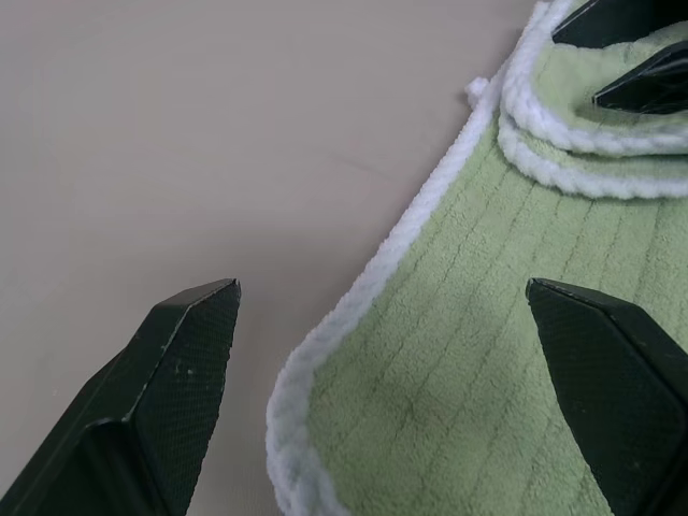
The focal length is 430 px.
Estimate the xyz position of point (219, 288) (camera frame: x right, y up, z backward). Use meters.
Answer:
(-0.026, -0.006, -0.090)

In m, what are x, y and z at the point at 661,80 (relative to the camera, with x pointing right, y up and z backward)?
(0.123, 0.070, -0.162)

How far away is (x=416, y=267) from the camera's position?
0.507 ft

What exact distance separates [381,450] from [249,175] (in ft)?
0.44

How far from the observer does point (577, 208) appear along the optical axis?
16.8cm

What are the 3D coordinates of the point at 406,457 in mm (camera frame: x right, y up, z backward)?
(18, -55, -117)

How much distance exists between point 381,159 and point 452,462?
131 mm

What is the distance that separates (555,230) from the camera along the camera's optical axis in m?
0.16

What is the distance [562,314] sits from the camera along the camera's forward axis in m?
0.09

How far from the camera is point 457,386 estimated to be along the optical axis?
12.8 centimetres

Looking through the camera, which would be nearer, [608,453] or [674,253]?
[608,453]

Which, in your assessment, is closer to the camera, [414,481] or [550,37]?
[414,481]

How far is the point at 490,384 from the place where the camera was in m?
0.13

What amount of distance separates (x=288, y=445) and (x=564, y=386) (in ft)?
0.23

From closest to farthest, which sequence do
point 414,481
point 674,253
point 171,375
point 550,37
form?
1. point 171,375
2. point 414,481
3. point 674,253
4. point 550,37

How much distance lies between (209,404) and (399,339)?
0.07 m

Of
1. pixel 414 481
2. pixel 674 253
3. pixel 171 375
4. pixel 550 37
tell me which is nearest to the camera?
pixel 171 375

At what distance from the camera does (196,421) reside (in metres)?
0.07

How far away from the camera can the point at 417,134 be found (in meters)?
0.20

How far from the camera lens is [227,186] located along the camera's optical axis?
19.4 cm

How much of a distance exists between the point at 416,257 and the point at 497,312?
1.35 inches

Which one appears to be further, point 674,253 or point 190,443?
point 674,253

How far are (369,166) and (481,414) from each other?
0.12 meters
